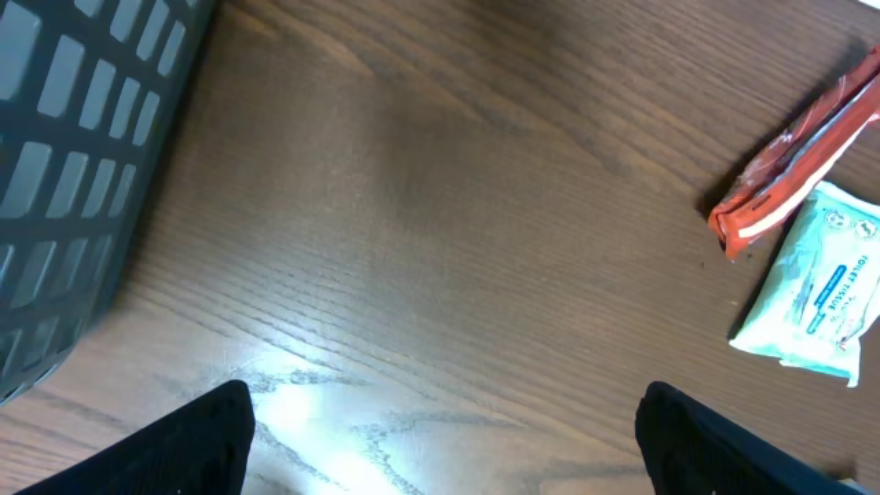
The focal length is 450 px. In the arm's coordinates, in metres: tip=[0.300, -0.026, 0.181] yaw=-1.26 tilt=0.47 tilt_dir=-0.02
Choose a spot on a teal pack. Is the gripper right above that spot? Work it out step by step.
Teal pack: at (814, 311)
Going straight down, the gripper lands at: (392, 296)
Gap right in the image ≈ 0.284 m
Gap up in the image ≈ -0.010 m
Image right, in the arm's axes = (cos(yaw), sin(yaw)) = (cos(-1.26), sin(-1.26)) = (0.306, -0.952)
Image up, in the arm's axes = (-sin(yaw), cos(yaw)) = (0.952, 0.306)
Move = gap right × image right + gap up × image up = 0.284 × (0.306, -0.952) + (-0.010) × (0.952, 0.306) = (0.077, -0.273) m
New position = tip + move = (0.300, -0.026) + (0.077, -0.273) = (0.377, -0.299) m
Length of the move = √(0.077² + (-0.273)²) = 0.284 m
Lined up (within 0.02 m)? 0.284 ≥ 0.02, so no
